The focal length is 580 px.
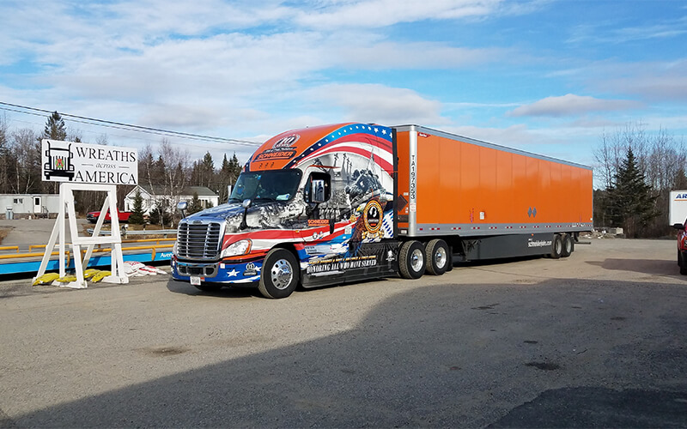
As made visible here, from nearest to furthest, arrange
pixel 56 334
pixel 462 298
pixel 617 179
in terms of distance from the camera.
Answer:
pixel 56 334, pixel 462 298, pixel 617 179

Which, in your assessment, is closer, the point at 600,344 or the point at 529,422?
the point at 529,422

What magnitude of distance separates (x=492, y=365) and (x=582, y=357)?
1.21m

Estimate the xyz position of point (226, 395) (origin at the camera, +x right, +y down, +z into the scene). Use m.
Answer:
(-1.10, 1.69, 5.46)

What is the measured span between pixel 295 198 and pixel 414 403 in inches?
287

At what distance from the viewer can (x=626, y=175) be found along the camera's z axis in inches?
2152

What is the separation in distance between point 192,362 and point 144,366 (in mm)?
525

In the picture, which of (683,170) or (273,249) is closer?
(273,249)

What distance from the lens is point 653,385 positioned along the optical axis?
5.76 meters

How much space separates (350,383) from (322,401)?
65 centimetres

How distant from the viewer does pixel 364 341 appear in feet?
25.5

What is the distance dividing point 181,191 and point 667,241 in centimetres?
4708

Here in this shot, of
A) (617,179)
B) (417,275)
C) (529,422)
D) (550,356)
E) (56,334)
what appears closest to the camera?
(529,422)

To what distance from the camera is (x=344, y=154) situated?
13.2m

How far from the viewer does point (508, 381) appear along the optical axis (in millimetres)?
5922

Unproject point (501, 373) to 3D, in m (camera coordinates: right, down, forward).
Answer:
(1.68, 1.69, 6.21)

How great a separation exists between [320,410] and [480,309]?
19.0 feet

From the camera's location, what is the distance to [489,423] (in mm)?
4715

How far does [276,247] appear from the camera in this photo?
11.7 metres

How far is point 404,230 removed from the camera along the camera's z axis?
14.7 metres

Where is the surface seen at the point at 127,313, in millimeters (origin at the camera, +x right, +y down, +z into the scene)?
(-3714, 1705, 10039)

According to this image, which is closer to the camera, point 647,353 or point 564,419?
point 564,419

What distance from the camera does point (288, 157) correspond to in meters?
12.5
